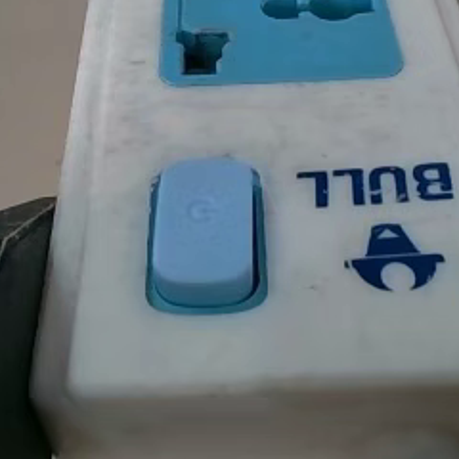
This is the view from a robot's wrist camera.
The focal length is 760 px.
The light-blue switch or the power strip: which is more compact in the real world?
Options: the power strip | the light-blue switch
the light-blue switch
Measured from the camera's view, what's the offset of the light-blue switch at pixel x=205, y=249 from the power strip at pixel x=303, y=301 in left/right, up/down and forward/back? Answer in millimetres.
10 mm left, then 5 mm up, then 2 mm forward
